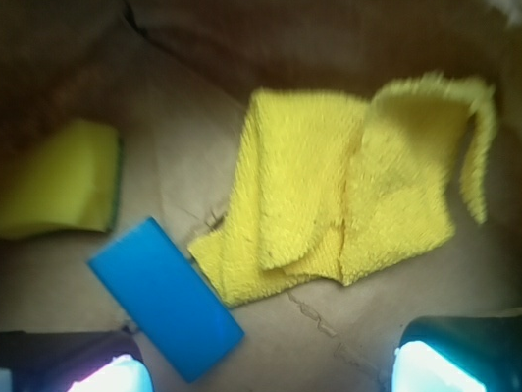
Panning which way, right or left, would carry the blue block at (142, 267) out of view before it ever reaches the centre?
Right.

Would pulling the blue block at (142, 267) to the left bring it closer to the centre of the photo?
No.

